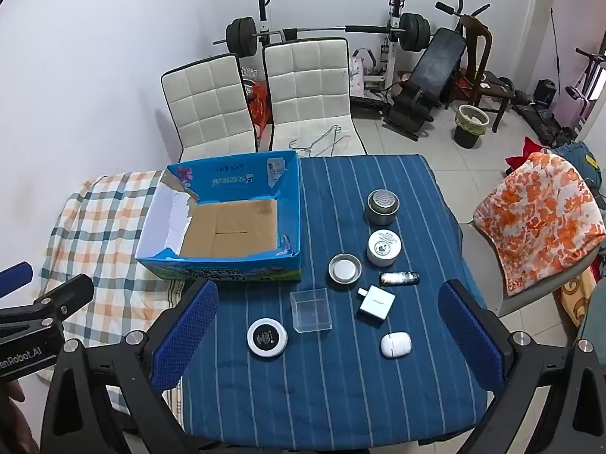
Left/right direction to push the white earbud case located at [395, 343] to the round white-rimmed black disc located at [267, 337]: left.
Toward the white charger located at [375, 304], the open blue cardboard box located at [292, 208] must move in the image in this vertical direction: down.
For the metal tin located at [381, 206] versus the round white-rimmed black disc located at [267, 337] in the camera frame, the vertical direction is up.
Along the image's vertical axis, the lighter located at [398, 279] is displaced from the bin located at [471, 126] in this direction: down.
